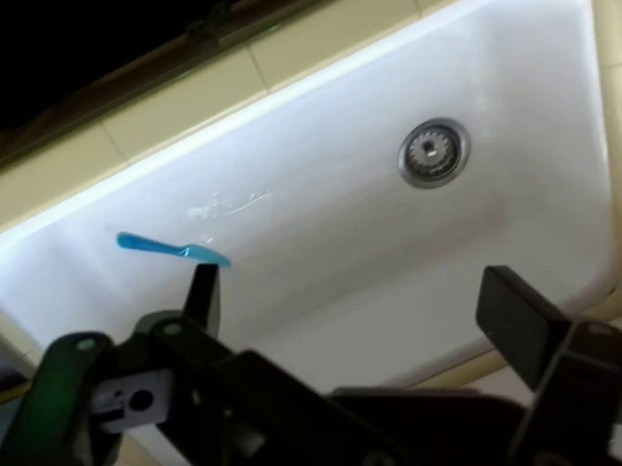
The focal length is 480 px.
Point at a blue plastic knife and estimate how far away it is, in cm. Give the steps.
Position in the image: (173, 249)
Endpoints: (116, 238), (228, 260)
Size in pixels = sqrt((228 - 116)**2 + (260 - 238)**2) = 114 px
Real size ~ 17.0 cm
Distance = focal length * real size / size in pixels = 480 * 17.0 / 114 = 71.6 cm
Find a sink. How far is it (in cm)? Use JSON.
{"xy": [332, 163], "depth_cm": 69.7}
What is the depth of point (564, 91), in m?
0.605
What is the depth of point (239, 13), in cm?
64.8
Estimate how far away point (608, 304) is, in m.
0.720
